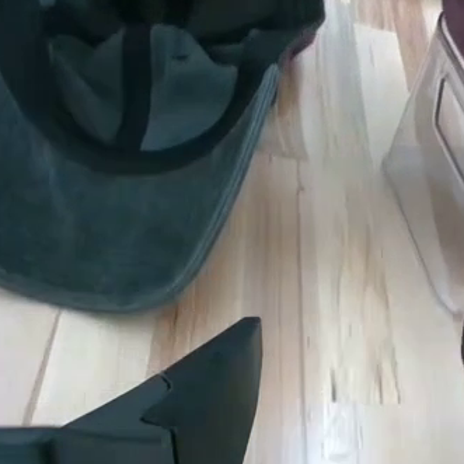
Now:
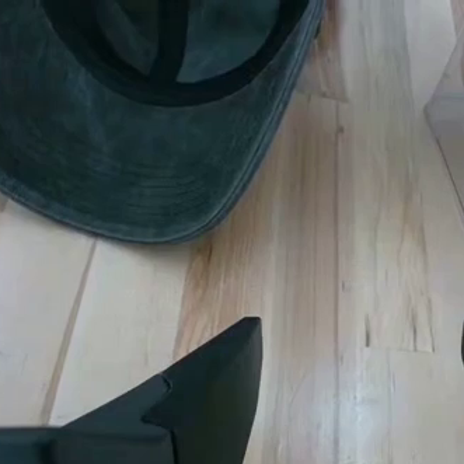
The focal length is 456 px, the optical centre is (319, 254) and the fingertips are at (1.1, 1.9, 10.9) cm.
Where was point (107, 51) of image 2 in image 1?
[72, 125]
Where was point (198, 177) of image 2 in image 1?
[162, 244]
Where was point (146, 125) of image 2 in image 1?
[109, 195]
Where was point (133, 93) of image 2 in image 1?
[97, 164]
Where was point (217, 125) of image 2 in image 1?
[179, 193]
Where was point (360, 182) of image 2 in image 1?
[322, 240]
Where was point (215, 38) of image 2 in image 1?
[177, 109]
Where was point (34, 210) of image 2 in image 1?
out of view
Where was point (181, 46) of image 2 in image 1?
[145, 118]
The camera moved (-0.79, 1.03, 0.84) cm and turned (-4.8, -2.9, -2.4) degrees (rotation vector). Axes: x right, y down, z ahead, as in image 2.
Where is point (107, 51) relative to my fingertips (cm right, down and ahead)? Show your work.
Match in image 1: (72, 125)
Lens distortion: small
Corrected for the turn = (72, 125) rotated by (4.8, 2.9, 2.4) degrees = (101, 77)
Parallax in y = 77 - 51 = 26 px
Pixels from centre = 77 - 254 = -177 px
Depth = (focal length * move down - pixels from centre * move ahead) / parallax = (456 * 1.03 - (-177) * 0.84) / 26 = (469.68 - (-148.68)) / 26 = 618.36 / 26 = 23.8 cm
Right of the camera ≈ -11.2 cm
Down from the camera ≈ -10.7 cm
Offset = (right, down, depth) - fingertips = (-11.2, -10.7, 23.8) - (1.1, 1.9, 10.9) = (-12.3, -12.6, 12.9) cm
Between the fingers? no
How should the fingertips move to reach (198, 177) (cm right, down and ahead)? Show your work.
Match in image 1: (162, 244)
Lens distortion: small
Corrected for the turn = (162, 244) rotated by (4.8, 2.9, 2.4) degrees = (188, 200)
Parallax in y = 200 - 177 = 23 px
Pixels from centre = 200 - 254 = -54 px
Depth = (focal length * move down - pixels from centre * move ahead) / parallax = (456 * 1.03 - (-54) * 0.84) / 23 = (469.68 - (-45.36)) / 23 = 515.04 / 23 = 22.4 cm
Right of the camera = (x - centre x) * depth / focal length = (198 - 319) * 22.4 / 456 = -5.9 cm
Down from the camera = (y - centre y) * depth / focal length = (177 - 254) * 22.4 / 456 = -3.8 cm
Offset = (right, down, depth) - fingertips = (-5.9, -3.8, 22.4) - (1.1, 1.9, 10.9) = (-7.0, -5.7, 11.5) cm
Between the fingers? no
